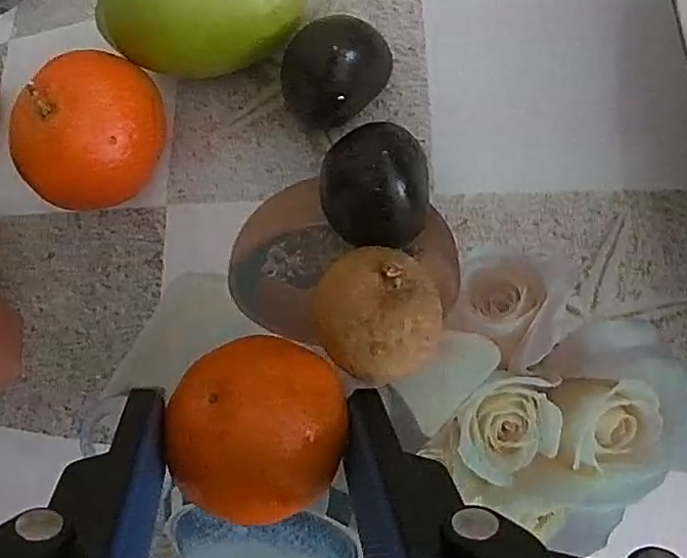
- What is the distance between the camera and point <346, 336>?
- approximately 118 millimeters
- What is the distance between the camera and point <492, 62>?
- approximately 142 millimeters
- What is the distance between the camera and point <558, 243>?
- approximately 133 millimeters
